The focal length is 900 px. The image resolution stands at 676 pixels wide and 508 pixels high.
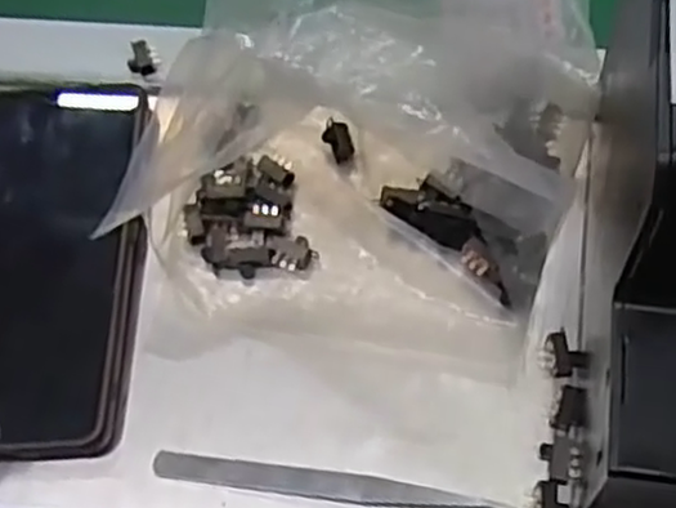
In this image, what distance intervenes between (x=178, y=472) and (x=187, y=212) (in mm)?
108

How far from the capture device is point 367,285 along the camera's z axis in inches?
14.60

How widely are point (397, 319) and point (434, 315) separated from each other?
0.049 ft

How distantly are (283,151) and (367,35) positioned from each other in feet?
0.328

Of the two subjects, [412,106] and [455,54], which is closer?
[412,106]

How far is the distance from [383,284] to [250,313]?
0.179 ft

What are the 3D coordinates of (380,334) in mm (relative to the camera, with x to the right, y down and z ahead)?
(17, 32, 359)

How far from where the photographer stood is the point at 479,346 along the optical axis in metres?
0.351

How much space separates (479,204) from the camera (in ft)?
1.227

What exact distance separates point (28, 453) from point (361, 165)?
176 millimetres

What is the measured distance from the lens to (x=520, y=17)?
14.84 inches

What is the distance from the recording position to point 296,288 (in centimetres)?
37.4

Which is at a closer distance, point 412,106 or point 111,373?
point 412,106

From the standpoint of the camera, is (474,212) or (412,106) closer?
(412,106)

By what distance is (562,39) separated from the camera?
1.267 feet

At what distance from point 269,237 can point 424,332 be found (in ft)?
0.251

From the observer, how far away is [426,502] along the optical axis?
324 millimetres

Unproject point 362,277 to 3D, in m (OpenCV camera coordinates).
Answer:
(0.010, 0.010, 0.373)

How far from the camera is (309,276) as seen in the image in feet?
1.240

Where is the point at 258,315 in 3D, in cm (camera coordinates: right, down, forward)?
(-3.2, 2.4, 36.7)

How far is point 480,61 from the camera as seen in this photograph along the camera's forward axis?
382 mm
